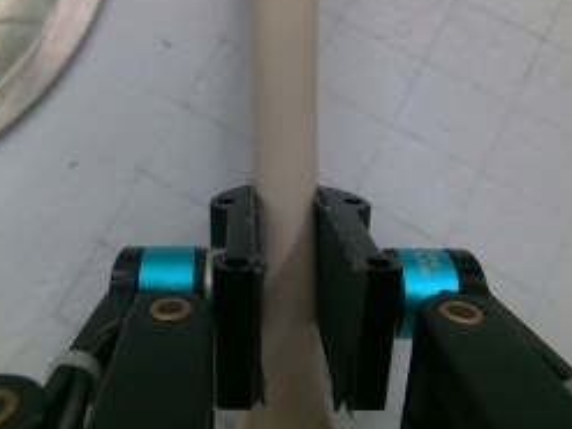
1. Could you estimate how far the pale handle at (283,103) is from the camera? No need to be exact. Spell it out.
nine centimetres
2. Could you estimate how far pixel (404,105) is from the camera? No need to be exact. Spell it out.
thirteen centimetres
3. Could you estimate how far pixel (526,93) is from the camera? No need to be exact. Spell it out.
thirteen centimetres
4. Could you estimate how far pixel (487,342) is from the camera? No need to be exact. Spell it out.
six centimetres
